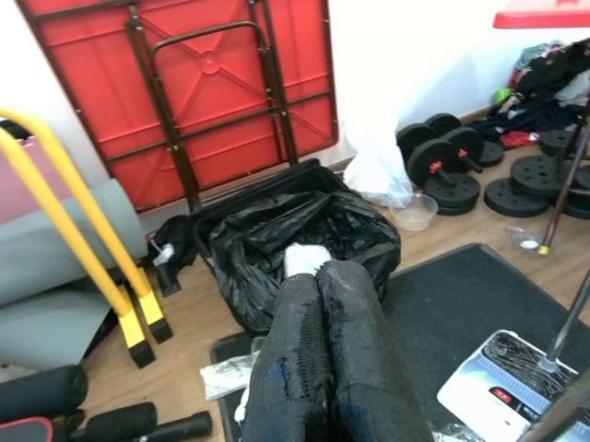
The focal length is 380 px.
Prompt: The black bin bag at [303, 235] is how far from the camera?
a: 67.1 cm b: 109.8 cm c: 179.8 cm d: 41.0 cm
Response: b

Prompt: Next: the spot at [574, 251] or the spot at [344, 331], which is closer to the camera?
a: the spot at [574, 251] b: the spot at [344, 331]
Response: b

Prompt: What's the distance to the spot at [8, 117] from the camera position?
a: 303.1 cm b: 76.1 cm c: 151.9 cm d: 604.9 cm
Response: b

